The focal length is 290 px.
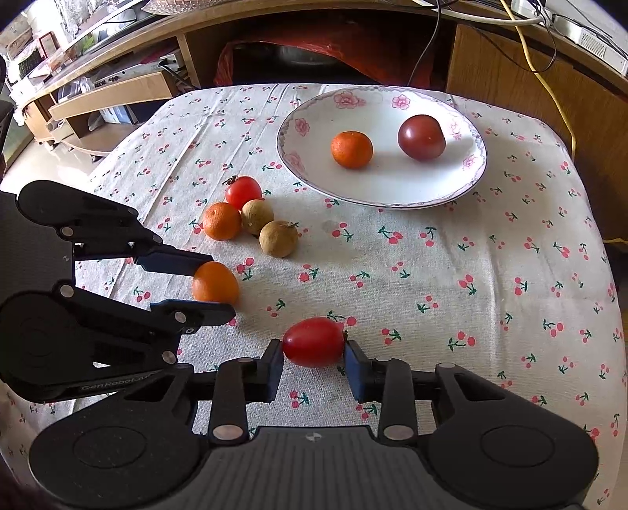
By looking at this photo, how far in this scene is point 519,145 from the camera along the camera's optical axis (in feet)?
0.761

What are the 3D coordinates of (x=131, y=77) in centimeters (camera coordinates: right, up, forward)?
(-34.0, 36.8, 35.8)

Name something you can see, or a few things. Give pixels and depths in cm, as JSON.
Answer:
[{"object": "red oval tomato", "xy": [313, 343], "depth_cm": 13.7}]

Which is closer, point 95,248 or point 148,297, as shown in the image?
point 95,248

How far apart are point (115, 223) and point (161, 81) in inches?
14.36

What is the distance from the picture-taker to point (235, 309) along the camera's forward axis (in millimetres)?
189

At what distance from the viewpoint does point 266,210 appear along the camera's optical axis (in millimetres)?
203

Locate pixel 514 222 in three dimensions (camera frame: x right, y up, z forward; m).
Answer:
(0.162, 0.045, 0.195)

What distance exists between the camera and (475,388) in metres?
0.070

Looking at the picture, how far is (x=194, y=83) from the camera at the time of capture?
387mm

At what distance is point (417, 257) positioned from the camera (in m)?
0.193

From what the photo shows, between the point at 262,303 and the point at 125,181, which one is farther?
the point at 125,181

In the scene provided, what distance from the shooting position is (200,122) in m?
0.300

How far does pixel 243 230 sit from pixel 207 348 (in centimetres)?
9.4

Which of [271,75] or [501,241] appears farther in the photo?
[271,75]

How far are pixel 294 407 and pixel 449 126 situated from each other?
0.268 m

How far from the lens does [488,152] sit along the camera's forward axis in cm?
23.4

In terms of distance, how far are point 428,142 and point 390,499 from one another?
0.755 feet
